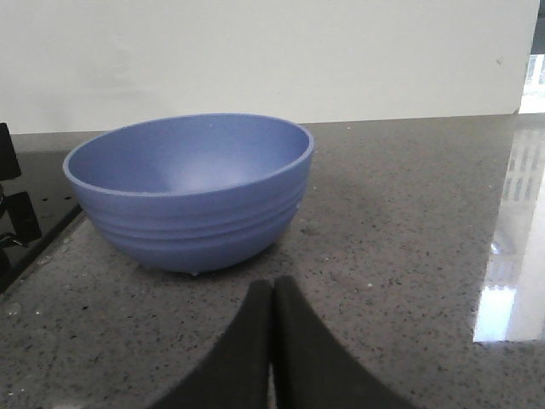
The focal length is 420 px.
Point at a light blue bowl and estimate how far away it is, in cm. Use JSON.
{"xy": [192, 193], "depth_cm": 19.4}
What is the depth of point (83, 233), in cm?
31.8
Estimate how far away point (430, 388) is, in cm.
17.9
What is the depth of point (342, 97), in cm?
56.4
